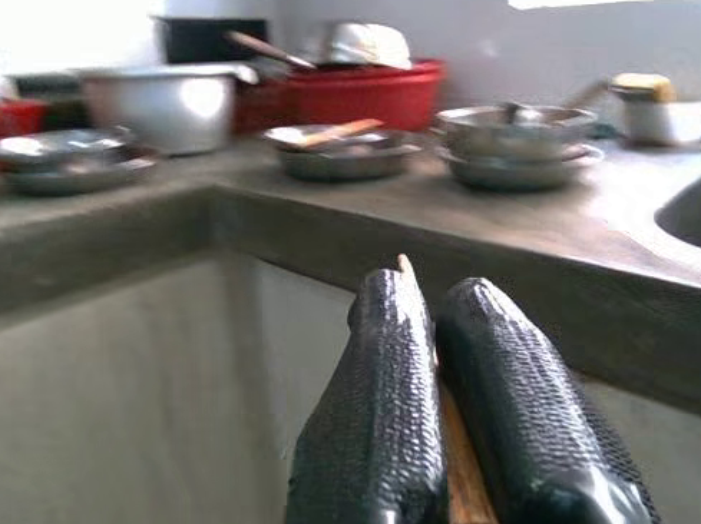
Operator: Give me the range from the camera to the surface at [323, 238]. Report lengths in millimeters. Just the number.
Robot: 546
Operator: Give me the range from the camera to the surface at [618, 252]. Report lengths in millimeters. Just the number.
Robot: 381
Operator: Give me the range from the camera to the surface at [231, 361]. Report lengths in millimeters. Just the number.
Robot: 730
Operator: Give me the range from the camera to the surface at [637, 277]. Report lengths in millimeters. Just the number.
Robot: 345
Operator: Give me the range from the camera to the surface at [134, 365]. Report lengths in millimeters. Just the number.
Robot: 641
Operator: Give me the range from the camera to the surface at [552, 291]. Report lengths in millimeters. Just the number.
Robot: 388
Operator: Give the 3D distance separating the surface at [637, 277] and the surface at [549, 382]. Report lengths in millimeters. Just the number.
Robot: 318
